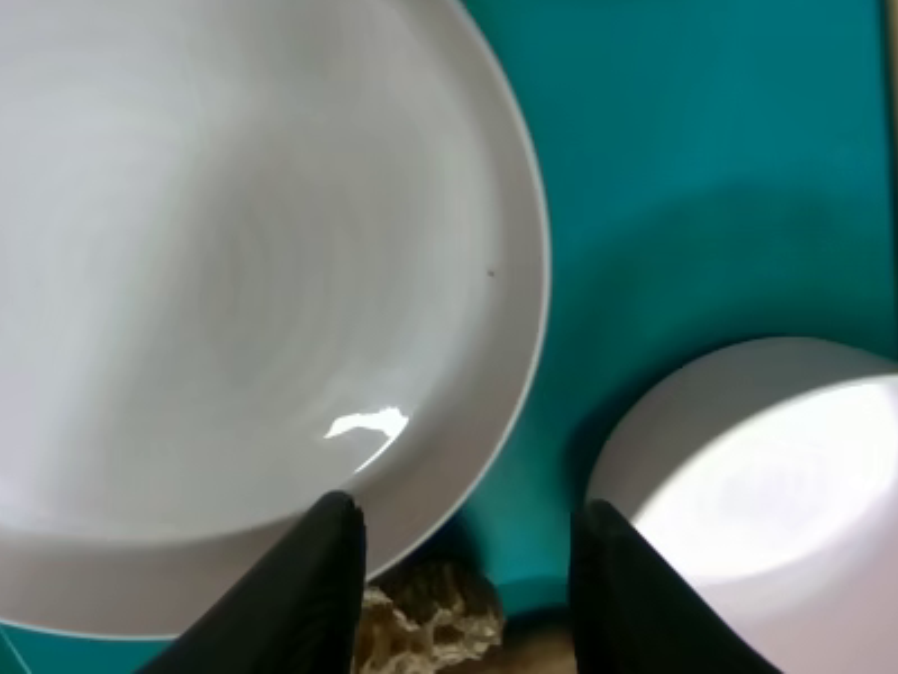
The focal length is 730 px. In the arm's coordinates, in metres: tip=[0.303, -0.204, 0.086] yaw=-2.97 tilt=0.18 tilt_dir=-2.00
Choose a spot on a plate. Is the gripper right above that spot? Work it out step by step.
Plate: pixel (149, 216)
Where the gripper would land: (428, 297)
Gap right in the image ≈ -0.063 m
Gap up in the image ≈ 0.021 m
Image right, in the arm's axes = (cos(yaw), sin(yaw)) = (cos(-2.97), sin(-2.97)) = (-0.985, -0.171)
Image up, in the arm's axes = (-sin(yaw), cos(yaw)) = (0.171, -0.985)
Move = gap right × image right + gap up × image up = -0.063 × (-0.985, -0.171) + 0.021 × (0.171, -0.985) = (0.066, -0.010) m
New position = tip + move = (0.303, -0.204) + (0.066, -0.010) = (0.369, -0.214) m
Distance to move = √(0.066² + (-0.010)²) = 0.067 m
Lined up (within 0.02 m)? 0.067 ≥ 0.02, so no
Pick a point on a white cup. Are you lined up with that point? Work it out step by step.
White cup: pixel (849, 490)
Where the gripper would land: (428, 297)
Gap right in the image ≈ 0.125 m
Gap up in the image ≈ -0.066 m
Image right, in the arm's axes = (cos(yaw), sin(yaw)) = (cos(-2.97), sin(-2.97)) = (-0.985, -0.171)
Image up, in the arm's axes = (-sin(yaw), cos(yaw)) = (0.171, -0.985)
Move = gap right × image right + gap up × image up = 0.125 × (-0.985, -0.171) + (-0.066) × (0.171, -0.985) = (-0.134, 0.044) m
New position = tip + move = (0.303, -0.204) + (-0.134, 0.044) = (0.169, -0.160) m
Distance to move = √((-0.134)² + 0.044²) = 0.141 m
Lined up (within 0.02 m)? 0.141 ≥ 0.02, so no
